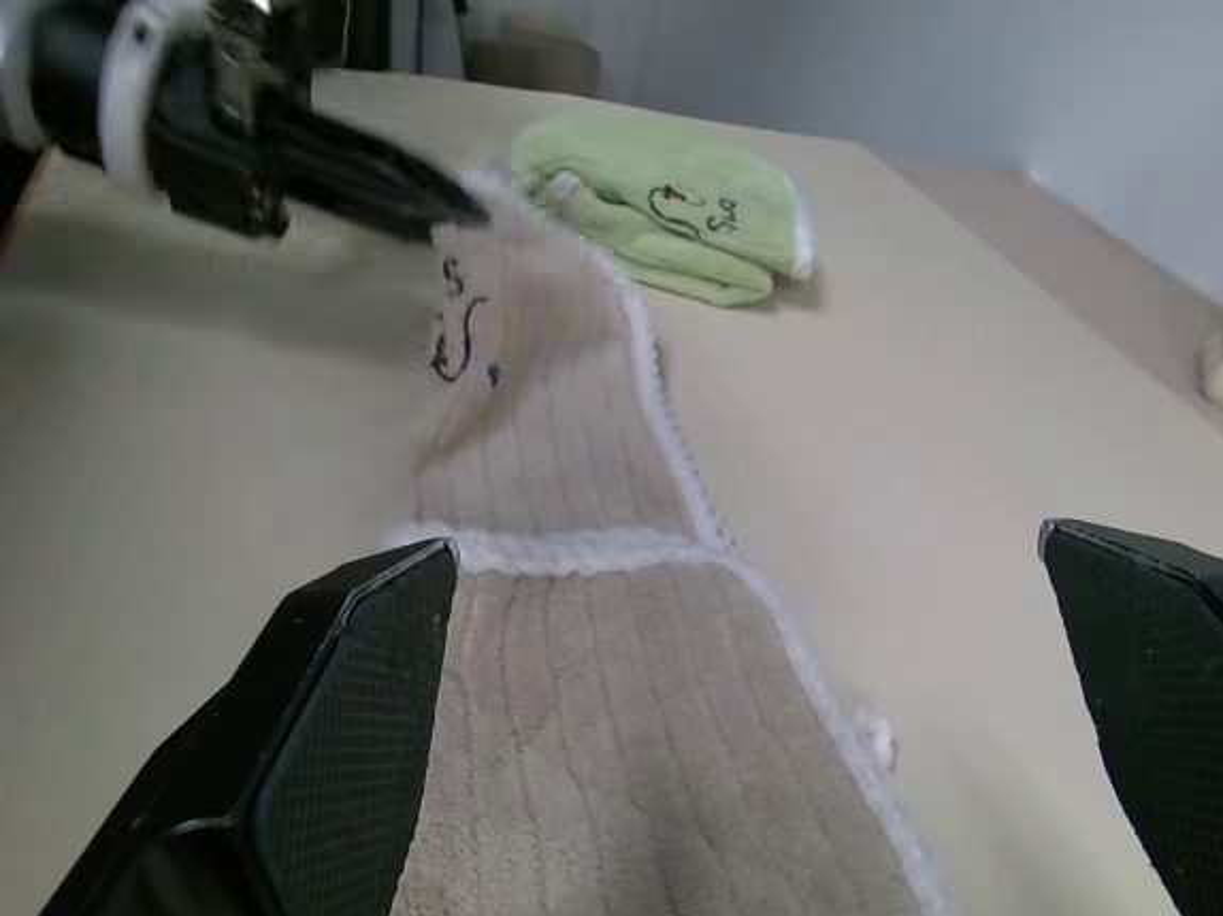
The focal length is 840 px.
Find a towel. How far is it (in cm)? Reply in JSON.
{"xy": [697, 218], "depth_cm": 43.7}
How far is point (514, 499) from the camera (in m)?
0.28
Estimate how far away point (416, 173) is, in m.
0.29
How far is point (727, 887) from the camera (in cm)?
19.3
